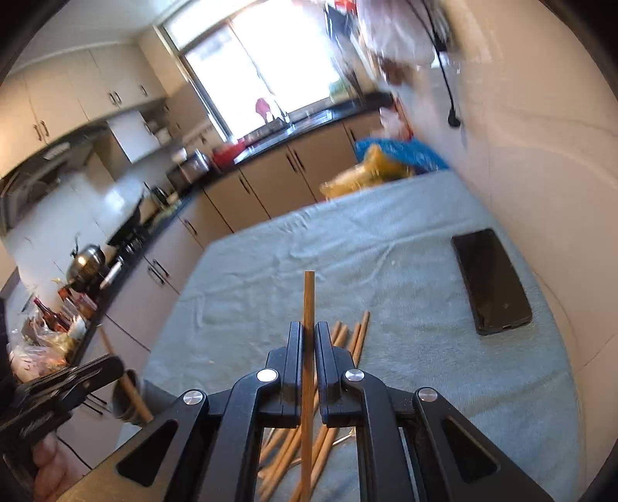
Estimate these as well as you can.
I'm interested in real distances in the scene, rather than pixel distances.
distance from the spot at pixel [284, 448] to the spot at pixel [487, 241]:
0.372 m
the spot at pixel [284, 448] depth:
0.199 m
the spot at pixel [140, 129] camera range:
1.304 m
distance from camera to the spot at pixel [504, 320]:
0.187 m
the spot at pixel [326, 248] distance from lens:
0.432 m
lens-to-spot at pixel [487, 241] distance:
0.263 m
